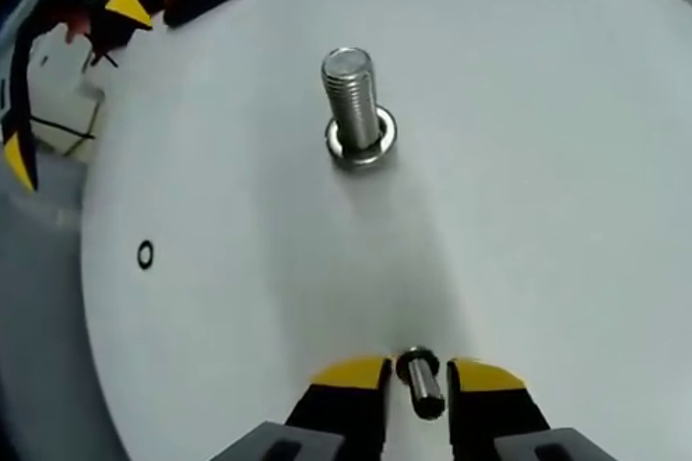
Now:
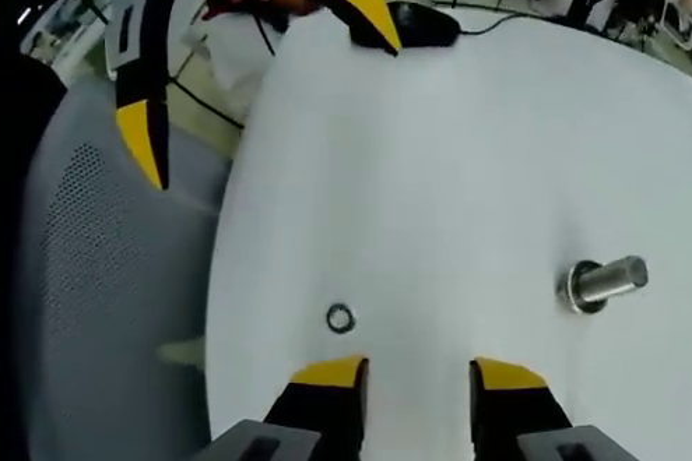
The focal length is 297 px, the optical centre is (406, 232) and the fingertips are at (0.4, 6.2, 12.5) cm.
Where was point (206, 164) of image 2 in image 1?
[66, 172]
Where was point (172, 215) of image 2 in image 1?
[48, 225]
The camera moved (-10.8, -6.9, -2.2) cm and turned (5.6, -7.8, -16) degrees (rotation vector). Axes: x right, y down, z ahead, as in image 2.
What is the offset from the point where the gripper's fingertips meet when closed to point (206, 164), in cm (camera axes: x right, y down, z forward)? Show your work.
In image 1: (66, 172)
Lens distortion: too large to triangulate
Estimated depth ≈ 20.2 cm
Right of the camera ≈ -16.8 cm
Down from the camera ≈ -5.7 cm
From the fingertips = (right, down, depth) − fingertips = (-16.8, -5.7, 20.2) − (0.4, 6.2, 12.5) = (-17.2, -11.9, 7.7) cm
Between the fingers? no
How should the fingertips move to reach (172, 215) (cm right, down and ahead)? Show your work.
In image 1: (48, 225)
Lens distortion: too large to triangulate
Estimated depth ≈ 17.4 cm
Right of the camera ≈ -17.8 cm
Down from the camera ≈ -1.3 cm
From the fingertips = (right, down, depth) − fingertips = (-17.8, -1.3, 17.4) − (0.4, 6.2, 12.5) = (-18.2, -7.5, 4.9) cm
Between the fingers? no
